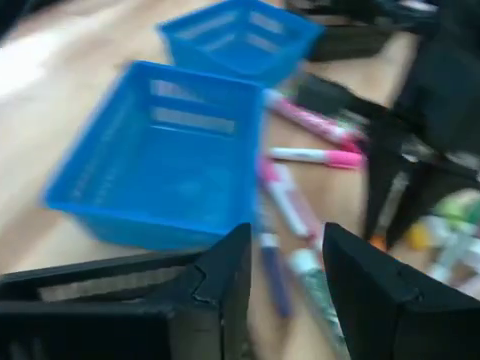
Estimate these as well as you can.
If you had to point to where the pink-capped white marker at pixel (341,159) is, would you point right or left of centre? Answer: Right
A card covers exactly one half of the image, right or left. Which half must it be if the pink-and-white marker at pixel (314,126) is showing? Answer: Left
